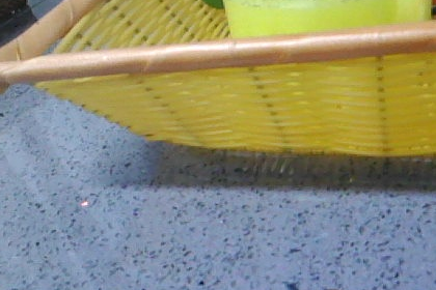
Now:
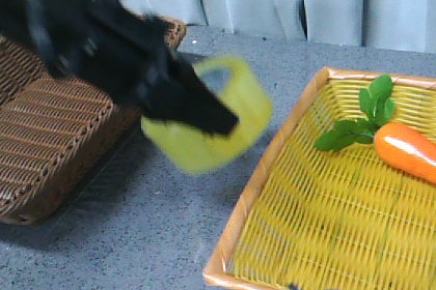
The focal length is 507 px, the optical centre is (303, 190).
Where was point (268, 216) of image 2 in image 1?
[120, 40]
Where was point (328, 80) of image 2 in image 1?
out of view
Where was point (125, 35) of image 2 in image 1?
moved
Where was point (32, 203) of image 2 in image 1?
out of view
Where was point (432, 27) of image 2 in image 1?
out of view
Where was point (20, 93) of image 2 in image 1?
out of view
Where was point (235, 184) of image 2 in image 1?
hidden
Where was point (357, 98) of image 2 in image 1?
out of view
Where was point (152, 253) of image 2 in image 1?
out of view
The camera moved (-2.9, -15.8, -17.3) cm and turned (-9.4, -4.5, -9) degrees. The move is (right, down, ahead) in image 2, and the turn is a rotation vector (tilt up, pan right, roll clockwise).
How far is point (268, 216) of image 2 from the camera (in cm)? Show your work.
In image 1: (120, 40)
Lens distortion: small
Without the rotation = (120, 40) rotated by (9.4, 4.5, 9) degrees = (186, -76)
Disparity in y = -76 − 216 = -292 px
Pixels from centre = -76 − 190 = -266 px
Depth = (focal length × move down − pixels from centre × move ahead) ÷ disparity = (507 × (-15.8) − (-266) × (-17.3)) ÷ (-292) = (-8010.6 − 4601.8) ÷ (-292) = -12612.4 ÷ (-292) = 43.2 cm
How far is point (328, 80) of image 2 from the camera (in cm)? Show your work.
In image 1: out of view, so can't triangulate
Depth by eye ≈ 53.8 cm
